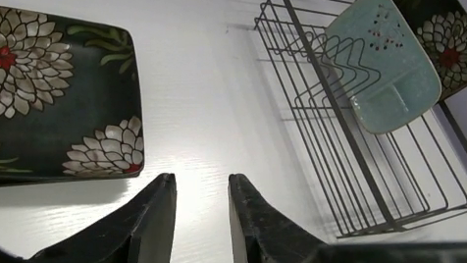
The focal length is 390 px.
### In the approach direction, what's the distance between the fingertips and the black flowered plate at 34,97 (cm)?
19.1 cm

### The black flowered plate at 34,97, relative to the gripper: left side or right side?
left

